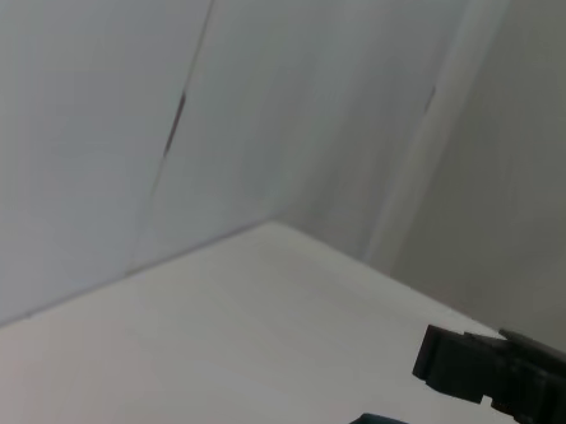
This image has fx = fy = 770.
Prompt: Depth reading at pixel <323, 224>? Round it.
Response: 99 centimeters

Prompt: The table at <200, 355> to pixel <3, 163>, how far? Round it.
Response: 19 centimeters

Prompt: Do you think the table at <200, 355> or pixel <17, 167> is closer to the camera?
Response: Pixel <17, 167>

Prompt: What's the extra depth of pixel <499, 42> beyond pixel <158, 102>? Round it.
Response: 101 centimeters

